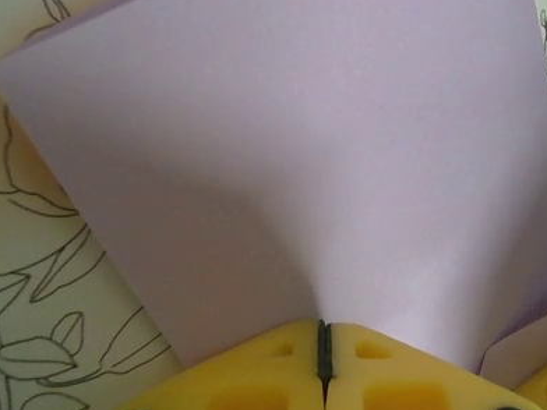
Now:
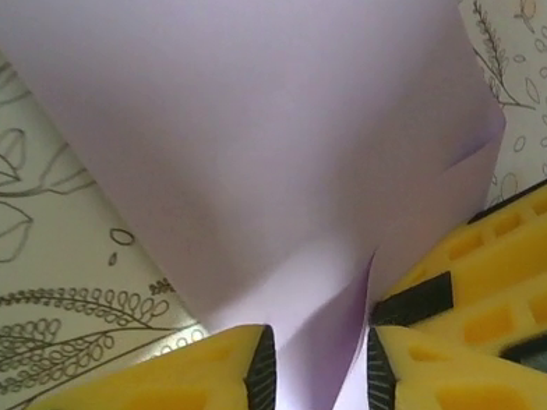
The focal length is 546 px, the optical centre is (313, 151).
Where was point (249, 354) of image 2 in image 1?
on the gripper
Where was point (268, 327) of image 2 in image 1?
moved
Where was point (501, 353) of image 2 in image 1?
on the gripper
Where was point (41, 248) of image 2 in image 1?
out of view
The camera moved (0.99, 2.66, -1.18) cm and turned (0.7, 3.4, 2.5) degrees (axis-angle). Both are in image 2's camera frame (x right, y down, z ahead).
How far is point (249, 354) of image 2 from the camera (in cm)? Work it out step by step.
Same point in image 1: it moves with the camera, so can't triangulate
Depth ≈ 7.9 cm
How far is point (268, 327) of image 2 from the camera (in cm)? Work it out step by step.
Same point in image 1: it moved, so can't triangulate
Depth ≈ 9.5 cm
